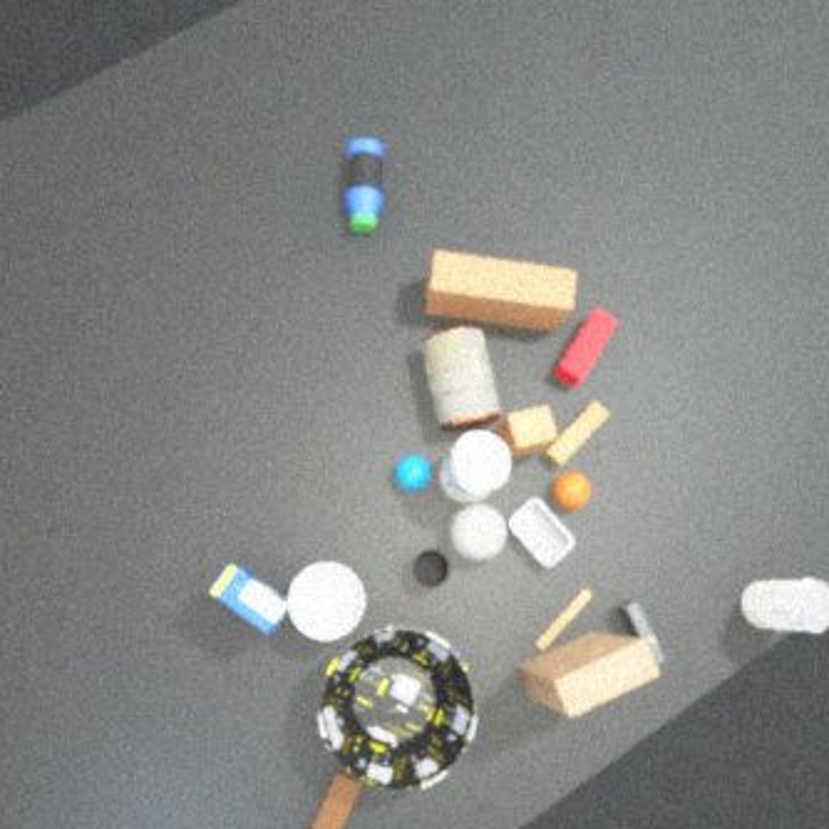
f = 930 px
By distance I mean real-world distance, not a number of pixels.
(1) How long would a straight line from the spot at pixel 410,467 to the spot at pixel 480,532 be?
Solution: approximately 109 mm
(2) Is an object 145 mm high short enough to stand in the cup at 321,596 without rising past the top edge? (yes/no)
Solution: no
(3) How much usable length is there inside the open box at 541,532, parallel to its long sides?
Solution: approximately 62 mm
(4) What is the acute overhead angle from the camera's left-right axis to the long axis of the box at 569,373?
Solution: approximately 58 deg
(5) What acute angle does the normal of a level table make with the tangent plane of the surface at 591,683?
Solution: approximately 89 deg
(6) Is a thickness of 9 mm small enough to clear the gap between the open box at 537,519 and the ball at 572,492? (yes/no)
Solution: yes
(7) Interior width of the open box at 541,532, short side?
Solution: approximately 38 mm
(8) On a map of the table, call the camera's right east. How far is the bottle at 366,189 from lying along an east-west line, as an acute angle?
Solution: approximately 89 deg
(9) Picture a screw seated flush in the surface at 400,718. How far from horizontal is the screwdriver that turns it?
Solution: approximately 90 deg
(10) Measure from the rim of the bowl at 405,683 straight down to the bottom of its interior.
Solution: approximately 83 mm
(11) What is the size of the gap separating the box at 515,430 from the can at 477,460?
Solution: approximately 14 mm
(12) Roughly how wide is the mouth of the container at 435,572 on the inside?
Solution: approximately 39 mm
